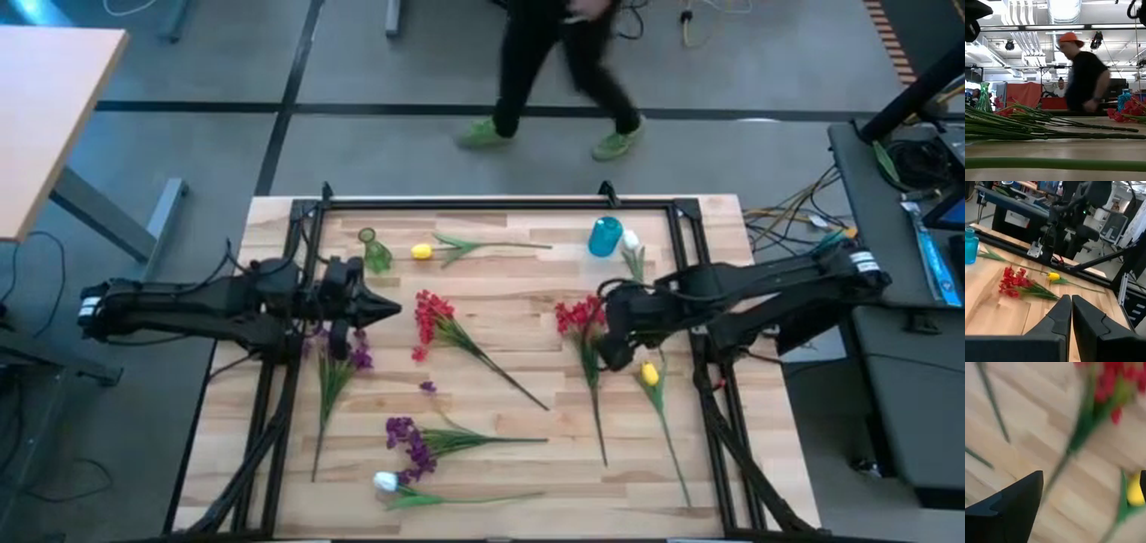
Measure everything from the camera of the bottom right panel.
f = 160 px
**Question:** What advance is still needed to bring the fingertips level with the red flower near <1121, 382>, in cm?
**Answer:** The axial distance from the jaws to the red flower near <1121, 382> is 11.4 cm.

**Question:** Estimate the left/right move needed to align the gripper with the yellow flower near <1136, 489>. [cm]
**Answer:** The side-to-side move that centers the gripper on the yellow flower near <1136, 489> is 7.1 cm right.

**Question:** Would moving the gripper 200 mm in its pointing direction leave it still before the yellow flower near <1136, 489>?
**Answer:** No

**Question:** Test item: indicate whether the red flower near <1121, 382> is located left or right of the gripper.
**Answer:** From the hand's current position, the red flower near <1121, 382> is to the right.

